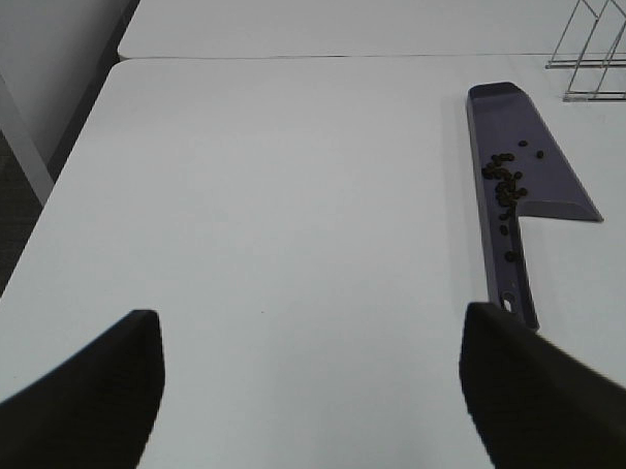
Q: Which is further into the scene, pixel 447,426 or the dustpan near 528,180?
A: The dustpan near 528,180 is more distant.
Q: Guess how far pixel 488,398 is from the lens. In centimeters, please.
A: Roughly 10.8 centimeters.
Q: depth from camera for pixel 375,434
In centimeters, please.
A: It's 35.4 centimeters away.
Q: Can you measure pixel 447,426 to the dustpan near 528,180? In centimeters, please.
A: Estimated: 27.3 centimeters.
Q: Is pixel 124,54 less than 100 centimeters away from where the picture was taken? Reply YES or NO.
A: YES
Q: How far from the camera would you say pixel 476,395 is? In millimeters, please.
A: Its depth is about 114 millimeters.
